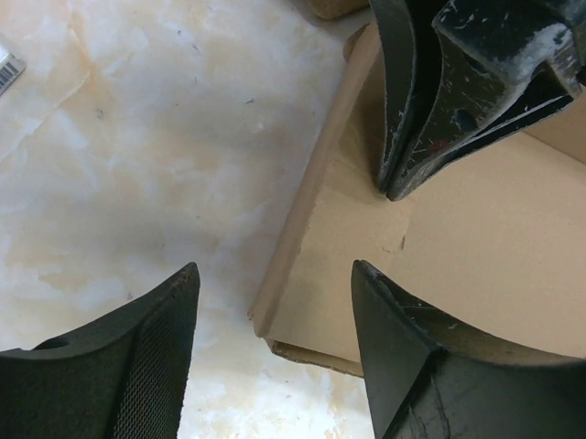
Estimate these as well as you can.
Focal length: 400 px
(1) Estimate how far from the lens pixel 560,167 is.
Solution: roughly 28.4 cm
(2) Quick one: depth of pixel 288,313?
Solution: roughly 16.8 cm
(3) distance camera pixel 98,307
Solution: roughly 20.6 cm
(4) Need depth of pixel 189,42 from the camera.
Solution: roughly 22.8 cm
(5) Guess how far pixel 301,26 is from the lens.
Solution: roughly 24.5 cm
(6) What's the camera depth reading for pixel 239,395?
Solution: roughly 22.0 cm
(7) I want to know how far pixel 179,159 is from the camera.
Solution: roughly 22.2 cm
